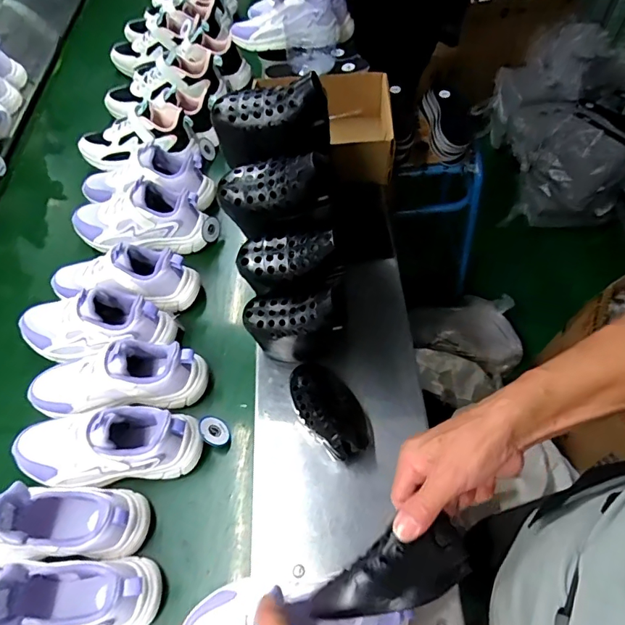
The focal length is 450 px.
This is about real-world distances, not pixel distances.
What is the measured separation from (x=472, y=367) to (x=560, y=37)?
45.27 inches

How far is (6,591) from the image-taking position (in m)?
0.46

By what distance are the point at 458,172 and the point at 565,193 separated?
0.62 metres

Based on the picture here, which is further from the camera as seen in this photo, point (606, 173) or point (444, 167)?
point (606, 173)

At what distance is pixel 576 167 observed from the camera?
1405 mm

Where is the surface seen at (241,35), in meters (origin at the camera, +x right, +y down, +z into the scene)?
(-0.148, -0.573, 0.938)

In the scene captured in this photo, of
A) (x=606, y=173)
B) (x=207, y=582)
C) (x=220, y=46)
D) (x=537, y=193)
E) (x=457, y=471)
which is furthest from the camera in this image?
(x=537, y=193)

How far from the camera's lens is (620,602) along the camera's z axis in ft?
0.82

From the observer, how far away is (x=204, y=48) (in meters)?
0.99

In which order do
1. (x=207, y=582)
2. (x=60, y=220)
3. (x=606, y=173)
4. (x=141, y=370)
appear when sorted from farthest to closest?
(x=606, y=173) → (x=60, y=220) → (x=141, y=370) → (x=207, y=582)

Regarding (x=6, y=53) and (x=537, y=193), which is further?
(x=537, y=193)

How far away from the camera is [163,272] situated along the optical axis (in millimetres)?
702

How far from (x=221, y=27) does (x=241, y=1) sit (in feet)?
0.75

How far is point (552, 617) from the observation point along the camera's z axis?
31.9 cm

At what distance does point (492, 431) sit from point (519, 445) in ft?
0.11

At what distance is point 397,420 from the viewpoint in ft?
2.04

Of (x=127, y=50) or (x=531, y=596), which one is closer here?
(x=531, y=596)

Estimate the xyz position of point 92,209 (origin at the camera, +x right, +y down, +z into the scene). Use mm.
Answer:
(-397, -185, 818)

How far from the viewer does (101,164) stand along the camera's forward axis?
2.951 ft

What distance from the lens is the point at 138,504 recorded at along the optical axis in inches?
22.81

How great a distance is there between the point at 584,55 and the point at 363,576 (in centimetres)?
175.4

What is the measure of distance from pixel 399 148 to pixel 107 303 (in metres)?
0.71

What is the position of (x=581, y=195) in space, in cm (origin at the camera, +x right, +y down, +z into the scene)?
(86.1, -37.4, 144.8)
